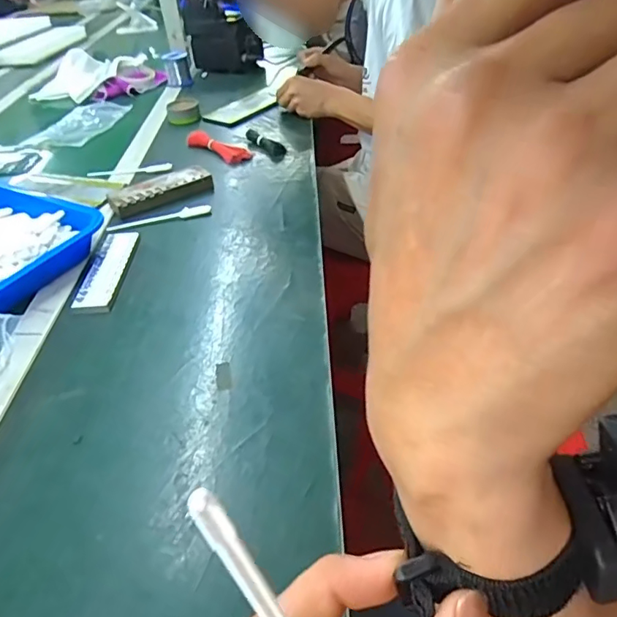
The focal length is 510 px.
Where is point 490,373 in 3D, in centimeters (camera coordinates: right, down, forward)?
(4.1, 1.5, 11.5)

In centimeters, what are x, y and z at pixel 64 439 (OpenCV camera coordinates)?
(-20.5, 11.0, 43.2)

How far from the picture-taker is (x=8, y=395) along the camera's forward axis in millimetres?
471

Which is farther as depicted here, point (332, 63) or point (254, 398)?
point (332, 63)

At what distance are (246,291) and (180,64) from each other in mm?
757

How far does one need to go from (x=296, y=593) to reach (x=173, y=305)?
1.436 ft

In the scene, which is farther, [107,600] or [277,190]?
[277,190]

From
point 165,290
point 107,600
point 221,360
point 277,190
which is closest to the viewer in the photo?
point 107,600

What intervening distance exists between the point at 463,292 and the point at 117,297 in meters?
0.523

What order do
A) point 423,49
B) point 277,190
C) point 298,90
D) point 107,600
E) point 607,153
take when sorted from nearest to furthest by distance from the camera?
point 607,153, point 423,49, point 107,600, point 277,190, point 298,90

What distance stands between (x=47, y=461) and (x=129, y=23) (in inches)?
61.42

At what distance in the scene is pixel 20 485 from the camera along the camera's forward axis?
1.325ft

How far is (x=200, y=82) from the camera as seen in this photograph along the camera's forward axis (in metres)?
1.138

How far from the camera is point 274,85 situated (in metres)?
1.157

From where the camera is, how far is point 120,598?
338mm

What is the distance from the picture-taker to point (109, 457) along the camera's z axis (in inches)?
16.43

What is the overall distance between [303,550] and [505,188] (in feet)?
1.017

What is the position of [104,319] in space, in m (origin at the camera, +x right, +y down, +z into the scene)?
(-0.217, 0.012, 0.548)

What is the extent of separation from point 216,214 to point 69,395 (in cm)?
33.2

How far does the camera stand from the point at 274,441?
1.380 ft

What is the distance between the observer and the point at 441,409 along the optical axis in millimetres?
126

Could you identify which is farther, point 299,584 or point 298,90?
point 298,90

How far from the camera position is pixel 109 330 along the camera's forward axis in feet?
1.751
